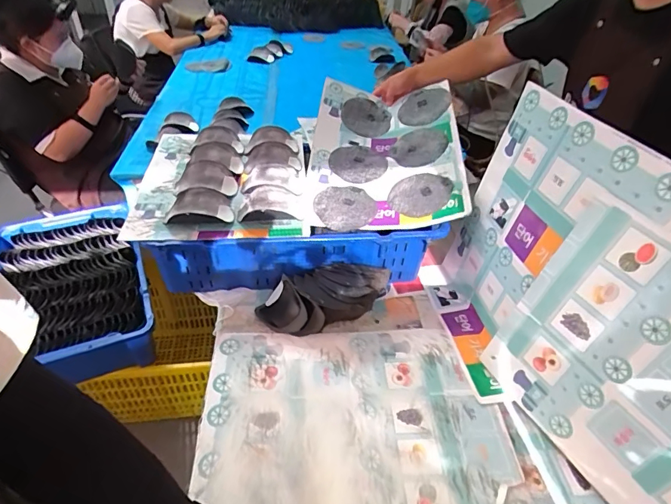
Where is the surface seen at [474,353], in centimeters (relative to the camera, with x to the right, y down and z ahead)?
(29.0, 21.3, 90.9)

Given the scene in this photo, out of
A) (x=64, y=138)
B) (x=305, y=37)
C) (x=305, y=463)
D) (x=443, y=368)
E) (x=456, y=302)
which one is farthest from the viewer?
(x=305, y=37)

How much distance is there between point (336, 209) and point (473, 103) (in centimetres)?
142.1

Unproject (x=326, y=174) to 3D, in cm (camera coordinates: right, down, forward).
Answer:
(-2.3, -19.6, 109.8)

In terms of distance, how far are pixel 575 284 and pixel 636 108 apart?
1.915ft

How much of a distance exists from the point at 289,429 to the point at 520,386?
1.411ft

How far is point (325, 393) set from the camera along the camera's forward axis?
816 millimetres

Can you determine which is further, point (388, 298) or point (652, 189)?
point (388, 298)

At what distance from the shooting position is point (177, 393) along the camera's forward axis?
4.686 feet

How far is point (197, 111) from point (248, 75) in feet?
1.521

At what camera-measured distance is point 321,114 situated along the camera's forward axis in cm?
124.7

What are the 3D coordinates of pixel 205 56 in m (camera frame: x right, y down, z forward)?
(-0.704, -1.055, 2.342)

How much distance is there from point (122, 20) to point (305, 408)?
7.508 ft

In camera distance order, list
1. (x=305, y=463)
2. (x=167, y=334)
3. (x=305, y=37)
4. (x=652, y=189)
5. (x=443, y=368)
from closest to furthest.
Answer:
1. (x=652, y=189)
2. (x=305, y=463)
3. (x=443, y=368)
4. (x=167, y=334)
5. (x=305, y=37)

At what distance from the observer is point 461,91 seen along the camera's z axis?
204.2 centimetres

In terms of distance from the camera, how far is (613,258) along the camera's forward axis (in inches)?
26.28

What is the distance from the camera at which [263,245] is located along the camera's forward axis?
3.059ft

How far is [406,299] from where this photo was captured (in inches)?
40.43

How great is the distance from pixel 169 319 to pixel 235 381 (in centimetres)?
113.7

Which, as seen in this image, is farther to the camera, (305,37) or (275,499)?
(305,37)

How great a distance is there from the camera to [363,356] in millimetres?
882

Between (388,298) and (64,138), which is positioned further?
(64,138)

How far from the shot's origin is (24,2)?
1425mm
